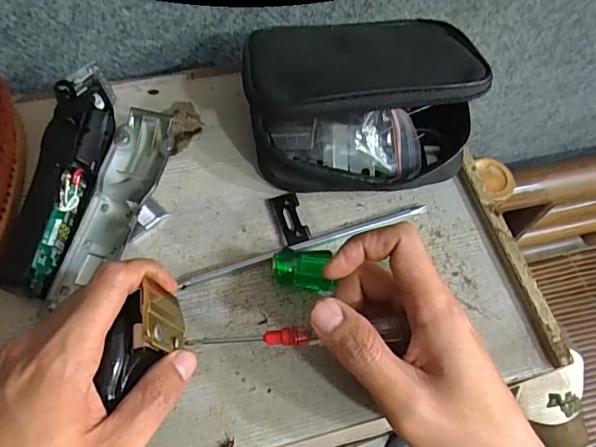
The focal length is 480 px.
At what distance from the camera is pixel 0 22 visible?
36.6 centimetres

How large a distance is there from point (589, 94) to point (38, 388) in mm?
731

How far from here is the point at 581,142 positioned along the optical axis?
0.80 m

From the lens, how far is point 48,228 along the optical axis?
1.007ft

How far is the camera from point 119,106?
385 millimetres

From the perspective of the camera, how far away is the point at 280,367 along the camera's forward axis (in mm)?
304

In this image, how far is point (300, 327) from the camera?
265mm

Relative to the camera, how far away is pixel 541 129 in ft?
2.35

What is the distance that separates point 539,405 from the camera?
2.626 feet

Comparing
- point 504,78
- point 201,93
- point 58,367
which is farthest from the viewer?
point 504,78

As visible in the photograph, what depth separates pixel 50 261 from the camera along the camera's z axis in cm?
31.3

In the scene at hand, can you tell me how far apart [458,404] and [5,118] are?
0.34 meters

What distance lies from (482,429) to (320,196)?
192 mm

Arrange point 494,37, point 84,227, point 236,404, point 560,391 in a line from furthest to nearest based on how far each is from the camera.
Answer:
point 560,391, point 494,37, point 84,227, point 236,404

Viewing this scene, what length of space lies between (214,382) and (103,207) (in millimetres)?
144

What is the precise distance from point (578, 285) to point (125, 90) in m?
0.99

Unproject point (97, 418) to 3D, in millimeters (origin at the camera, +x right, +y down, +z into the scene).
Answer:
(-95, 92, 227)

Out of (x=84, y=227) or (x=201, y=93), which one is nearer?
(x=84, y=227)

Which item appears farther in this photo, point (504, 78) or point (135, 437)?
point (504, 78)

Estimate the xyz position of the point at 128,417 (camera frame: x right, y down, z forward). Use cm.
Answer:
(-8.2, 9.3, 23.1)

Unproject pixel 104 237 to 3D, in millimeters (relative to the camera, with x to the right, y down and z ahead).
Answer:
(-133, 9, 331)

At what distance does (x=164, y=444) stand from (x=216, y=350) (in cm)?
6.1

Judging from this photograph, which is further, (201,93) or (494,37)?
(494,37)
